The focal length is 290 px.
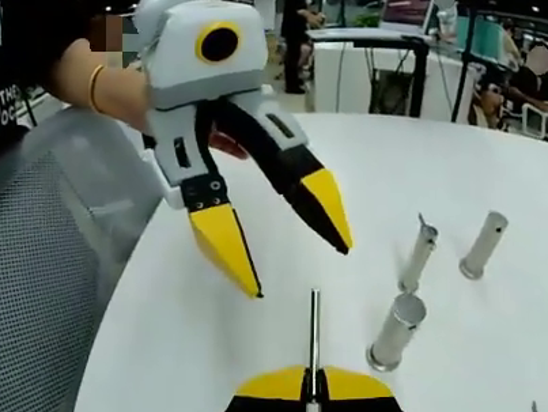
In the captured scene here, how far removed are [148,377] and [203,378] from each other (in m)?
0.043

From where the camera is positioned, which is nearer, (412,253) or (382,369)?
(382,369)

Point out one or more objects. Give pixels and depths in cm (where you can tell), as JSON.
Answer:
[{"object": "metal pin", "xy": [396, 329], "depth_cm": 13.3}, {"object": "cotter pin", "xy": [314, 322]}]

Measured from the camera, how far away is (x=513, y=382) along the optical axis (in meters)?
0.125

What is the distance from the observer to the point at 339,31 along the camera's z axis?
52.6cm

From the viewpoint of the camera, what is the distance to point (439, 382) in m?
0.144

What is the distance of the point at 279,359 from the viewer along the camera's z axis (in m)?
0.176

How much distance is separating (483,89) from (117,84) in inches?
94.22

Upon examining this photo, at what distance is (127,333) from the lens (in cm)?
19.6

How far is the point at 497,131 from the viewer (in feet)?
1.658

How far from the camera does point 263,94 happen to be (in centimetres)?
19.0

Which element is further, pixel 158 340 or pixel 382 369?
pixel 158 340

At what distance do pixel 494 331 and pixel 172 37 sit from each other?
0.303m

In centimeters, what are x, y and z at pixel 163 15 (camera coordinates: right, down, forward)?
(-6.8, -11.6, 13.6)

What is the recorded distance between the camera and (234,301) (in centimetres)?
21.8

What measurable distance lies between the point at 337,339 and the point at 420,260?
0.276ft

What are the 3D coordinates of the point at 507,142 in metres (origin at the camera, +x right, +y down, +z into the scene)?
(0.497, -0.158, 0.460)

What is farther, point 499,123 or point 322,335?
point 499,123
